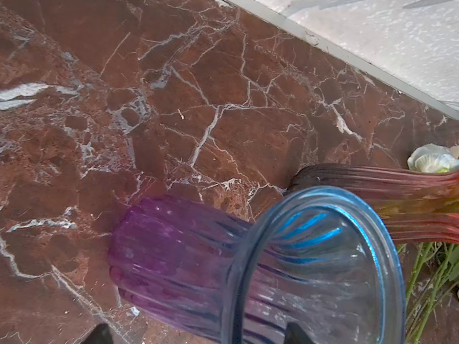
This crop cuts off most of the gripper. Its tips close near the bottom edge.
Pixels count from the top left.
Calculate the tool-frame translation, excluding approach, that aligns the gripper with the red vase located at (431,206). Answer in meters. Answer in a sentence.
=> Move the gripper 0.209 m right and 0.056 m down.
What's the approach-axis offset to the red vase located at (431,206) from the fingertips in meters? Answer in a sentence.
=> That'd be 0.158 m.
